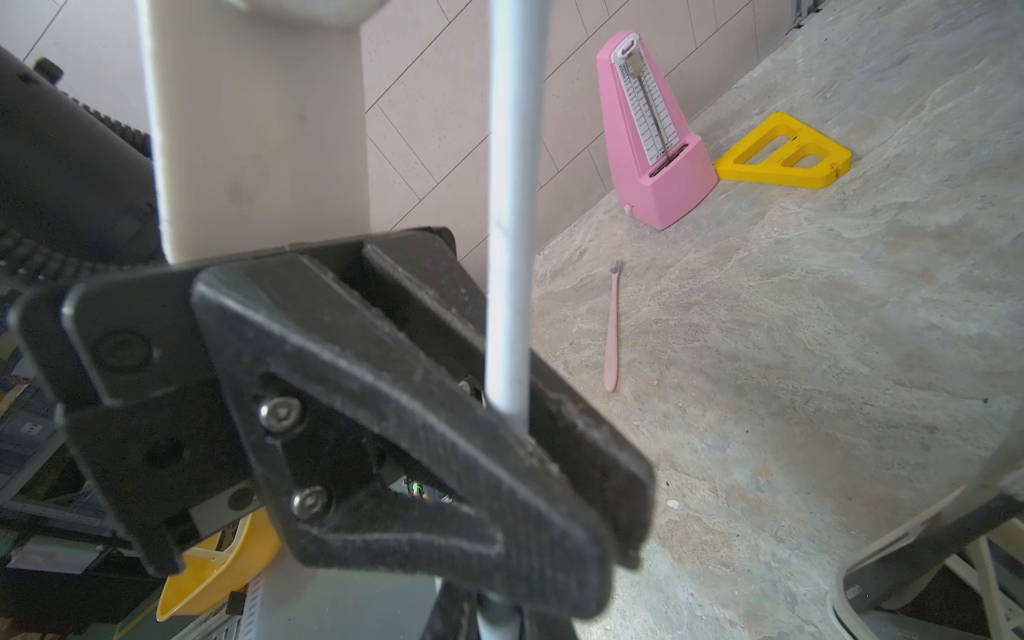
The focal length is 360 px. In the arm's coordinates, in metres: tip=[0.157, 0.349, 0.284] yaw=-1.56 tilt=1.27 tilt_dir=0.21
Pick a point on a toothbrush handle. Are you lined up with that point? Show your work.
Toothbrush handle: pixel (613, 308)
Where the gripper would land if lowered straight down: below the picture
Gap right in the picture ≈ 0.007 m
Gap up in the picture ≈ 0.320 m
Picture right, in the arm's axes = (cos(yaw), sin(yaw)) = (cos(-1.56), sin(-1.56)) = (0.011, -1.000)
Picture up, in the arm's axes = (-sin(yaw), cos(yaw)) = (1.000, 0.011)
Move = gap right * picture right + gap up * picture up = 0.007 * (0.011, -1.000) + 0.320 * (1.000, 0.011) = (0.320, -0.003) m
New position = tip + move = (0.157, 0.349) + (0.320, -0.003) = (0.477, 0.346) m
Length of the move = sqrt(0.320^2 + (-0.003)^2) = 0.320 m
Lined up (within 0.02 m)? 0.320 >= 0.02, so no
